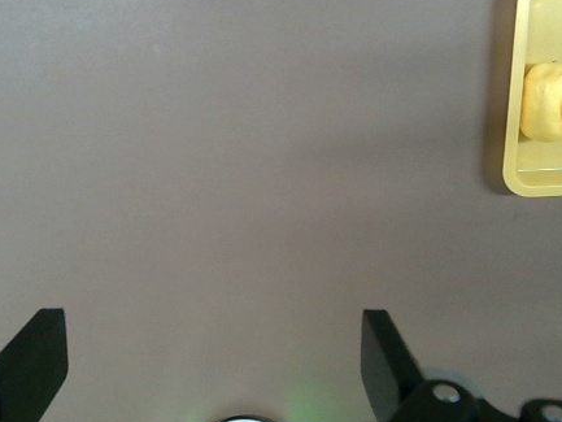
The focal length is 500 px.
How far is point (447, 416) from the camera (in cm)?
9.7
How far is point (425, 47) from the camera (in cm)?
57.8
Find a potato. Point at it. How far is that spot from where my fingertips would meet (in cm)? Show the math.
Where the fingertips would meet: pixel (215, 342), depth: about 16.4 cm
Potato: pixel (550, 100), depth: about 55.2 cm
Ahead = object depth - fingertip depth = 55.2 - 16.4 = 38.8 cm
Right of the fingertips: about 34.7 cm
Down from the fingertips: about -11.9 cm
Total distance = sqrt(ahead^2 + right^2 + down^2) = sqrt(38.8^2 + 34.7^2 + (-11.9)^2) = 53.4 cm
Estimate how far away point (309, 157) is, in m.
0.612
